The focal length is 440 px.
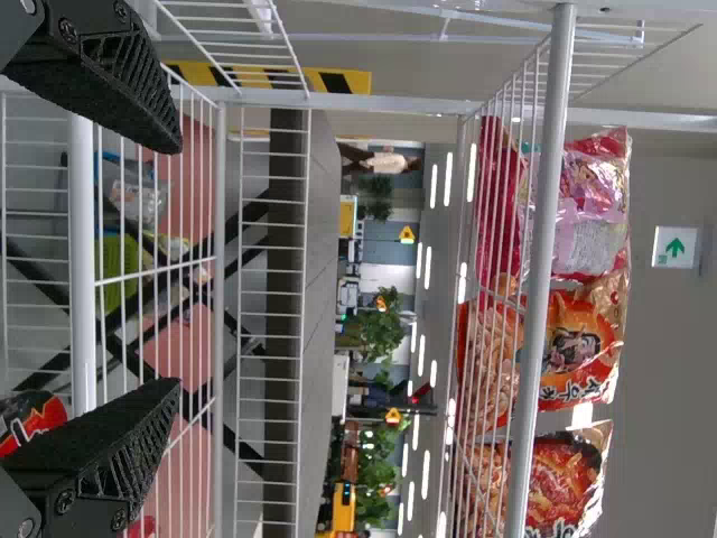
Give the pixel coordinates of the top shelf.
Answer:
(546, 224)

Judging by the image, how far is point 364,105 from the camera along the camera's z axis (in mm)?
478

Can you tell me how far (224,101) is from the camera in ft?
1.611
